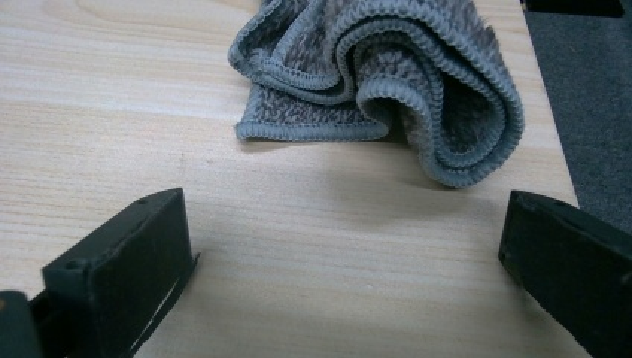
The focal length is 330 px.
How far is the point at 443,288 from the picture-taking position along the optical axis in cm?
9.3

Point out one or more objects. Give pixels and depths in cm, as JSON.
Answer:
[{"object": "cloth", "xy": [388, 67], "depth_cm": 7.9}]

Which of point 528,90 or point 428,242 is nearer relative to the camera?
point 428,242

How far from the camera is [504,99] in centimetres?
8.1

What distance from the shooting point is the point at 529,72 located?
0.132 metres

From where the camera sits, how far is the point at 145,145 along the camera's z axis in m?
0.116

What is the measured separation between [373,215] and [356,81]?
0.137ft

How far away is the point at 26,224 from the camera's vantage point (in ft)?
0.335

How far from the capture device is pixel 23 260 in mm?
97

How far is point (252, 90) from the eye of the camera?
0.122 m

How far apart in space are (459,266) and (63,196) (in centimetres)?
12.9

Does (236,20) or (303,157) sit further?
(236,20)

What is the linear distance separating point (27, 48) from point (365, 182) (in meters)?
0.155

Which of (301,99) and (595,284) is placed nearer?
(595,284)

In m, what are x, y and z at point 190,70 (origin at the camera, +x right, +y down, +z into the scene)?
(-0.052, -0.044, 0.133)

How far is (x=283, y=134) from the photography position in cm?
11.4

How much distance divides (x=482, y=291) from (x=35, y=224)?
139 mm

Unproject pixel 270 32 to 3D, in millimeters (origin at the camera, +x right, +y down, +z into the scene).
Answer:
(-16, -53, 117)
